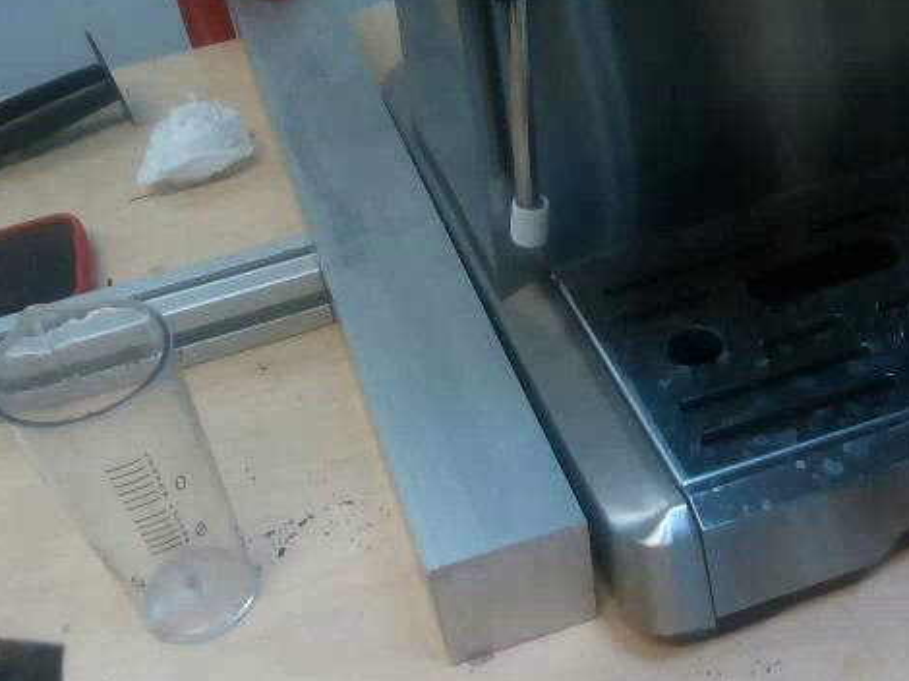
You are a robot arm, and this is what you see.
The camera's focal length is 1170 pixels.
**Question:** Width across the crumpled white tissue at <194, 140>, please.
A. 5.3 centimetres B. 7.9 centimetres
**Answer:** A

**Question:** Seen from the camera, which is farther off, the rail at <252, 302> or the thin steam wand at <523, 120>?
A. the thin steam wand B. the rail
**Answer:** B

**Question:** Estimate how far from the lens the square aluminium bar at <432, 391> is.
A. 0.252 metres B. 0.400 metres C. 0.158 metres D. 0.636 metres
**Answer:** B

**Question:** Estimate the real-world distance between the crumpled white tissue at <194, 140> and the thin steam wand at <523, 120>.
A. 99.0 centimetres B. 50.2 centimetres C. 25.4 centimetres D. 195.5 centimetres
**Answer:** C

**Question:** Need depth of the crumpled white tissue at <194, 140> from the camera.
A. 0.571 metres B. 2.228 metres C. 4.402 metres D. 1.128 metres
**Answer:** A

